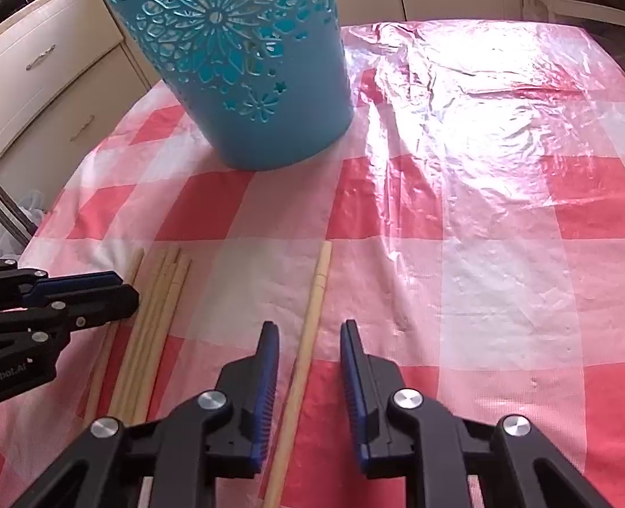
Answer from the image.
Q: How far is pixel (42, 249) away from the lone chopstick @ (314, 298)? Use centimeters. Round it.
A: Around 26 centimetres
Q: So how far is pixel (381, 60) from pixel (600, 215)? Use centimeters. Round it.
A: Around 21 centimetres
Q: So how far away from us is the lone chopstick @ (314, 298) in this picture? Use centimeters. Round it.
A: Around 15 centimetres
Q: Can you see whether pixel (600, 215) or pixel (381, 60) is farther from the camera?
A: Pixel (381, 60)
Q: From the camera, how far is pixel (238, 258)? Use centimeters. Round it.
A: Around 17 centimetres
Q: Pixel (129, 57) is it farther from camera than pixel (42, 249)? Reply YES or NO.
A: YES
Q: Would you say pixel (519, 186) sits under 30 centimetres away from the camera? Reply YES or NO.
A: YES
